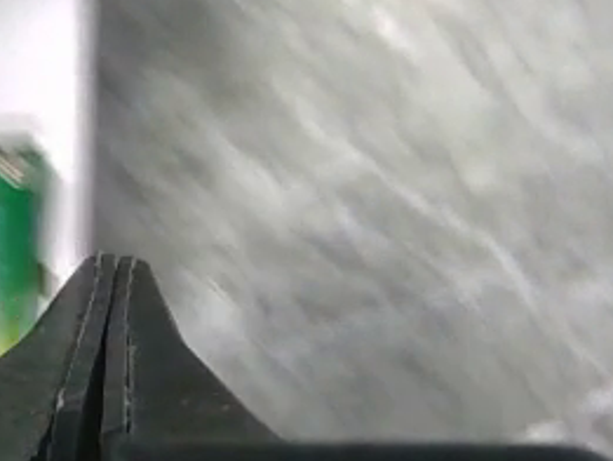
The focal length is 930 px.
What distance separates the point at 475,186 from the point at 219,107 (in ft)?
0.18

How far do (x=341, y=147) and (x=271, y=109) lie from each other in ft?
0.05

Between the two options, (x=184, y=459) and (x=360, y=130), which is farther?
(x=360, y=130)

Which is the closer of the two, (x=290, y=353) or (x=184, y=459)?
(x=184, y=459)

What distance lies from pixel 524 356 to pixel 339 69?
0.07 meters

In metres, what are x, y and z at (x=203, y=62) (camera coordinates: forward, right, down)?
(0.190, -0.022, -0.035)

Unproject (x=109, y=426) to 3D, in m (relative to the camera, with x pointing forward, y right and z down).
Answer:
(0.082, -0.018, 0.017)

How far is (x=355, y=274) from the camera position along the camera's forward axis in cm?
19.5

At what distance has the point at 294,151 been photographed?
0.19 metres

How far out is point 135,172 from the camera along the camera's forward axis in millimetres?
194

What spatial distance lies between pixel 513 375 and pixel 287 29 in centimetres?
8.3

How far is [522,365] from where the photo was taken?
0.20m

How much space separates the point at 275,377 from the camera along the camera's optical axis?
0.651 feet

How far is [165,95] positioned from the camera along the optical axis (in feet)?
0.63

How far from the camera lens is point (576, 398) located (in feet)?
0.65

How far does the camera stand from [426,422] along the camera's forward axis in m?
0.20

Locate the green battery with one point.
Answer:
(10, 245)
